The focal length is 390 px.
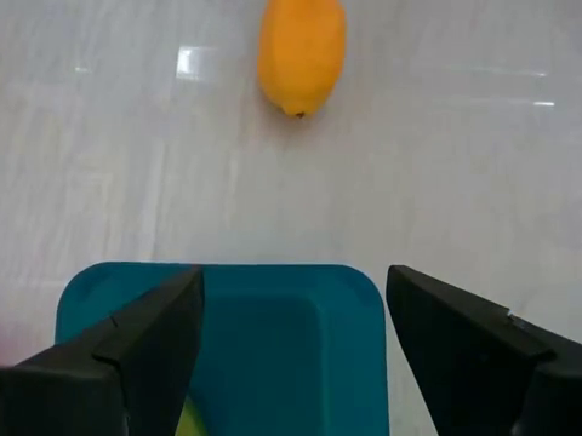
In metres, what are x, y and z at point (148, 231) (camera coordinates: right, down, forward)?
(-0.080, 0.008, 0.215)

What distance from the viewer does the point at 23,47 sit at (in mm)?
224

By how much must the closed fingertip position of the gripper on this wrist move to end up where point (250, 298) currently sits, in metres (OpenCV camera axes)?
(-0.024, 0.024, 0.106)

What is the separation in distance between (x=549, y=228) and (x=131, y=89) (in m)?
0.273

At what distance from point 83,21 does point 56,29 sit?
0.017m

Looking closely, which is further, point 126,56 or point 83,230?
point 126,56

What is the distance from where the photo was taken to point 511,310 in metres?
0.242

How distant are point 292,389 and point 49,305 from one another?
0.137 meters

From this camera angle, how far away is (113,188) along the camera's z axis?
0.216 m

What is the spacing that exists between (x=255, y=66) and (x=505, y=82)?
0.168m

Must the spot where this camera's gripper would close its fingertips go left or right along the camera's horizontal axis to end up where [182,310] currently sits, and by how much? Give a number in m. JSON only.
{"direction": "left", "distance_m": 0.025}

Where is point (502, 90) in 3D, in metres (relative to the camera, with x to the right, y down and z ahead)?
(0.141, -0.085, 0.273)

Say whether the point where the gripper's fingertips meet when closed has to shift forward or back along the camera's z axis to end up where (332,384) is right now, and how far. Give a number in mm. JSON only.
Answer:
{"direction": "forward", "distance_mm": 99}

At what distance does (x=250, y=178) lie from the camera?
0.231 meters

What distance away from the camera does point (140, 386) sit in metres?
0.063

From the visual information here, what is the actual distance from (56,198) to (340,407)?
19.1cm

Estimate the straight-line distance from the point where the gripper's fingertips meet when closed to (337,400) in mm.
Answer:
123

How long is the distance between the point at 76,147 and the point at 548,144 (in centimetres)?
29.7

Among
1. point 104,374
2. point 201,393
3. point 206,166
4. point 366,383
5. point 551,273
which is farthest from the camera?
point 551,273

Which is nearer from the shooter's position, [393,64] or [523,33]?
[393,64]

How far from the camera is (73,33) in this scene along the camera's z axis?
23.1cm

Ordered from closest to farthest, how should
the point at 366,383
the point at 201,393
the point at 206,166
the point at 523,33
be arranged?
the point at 366,383 < the point at 201,393 < the point at 206,166 < the point at 523,33

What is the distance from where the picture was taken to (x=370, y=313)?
0.165 meters

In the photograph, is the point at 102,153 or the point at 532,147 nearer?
the point at 102,153

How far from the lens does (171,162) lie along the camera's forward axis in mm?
225

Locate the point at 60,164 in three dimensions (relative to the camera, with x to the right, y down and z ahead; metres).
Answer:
(-0.132, -0.031, 0.214)

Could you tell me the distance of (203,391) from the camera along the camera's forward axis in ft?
0.660
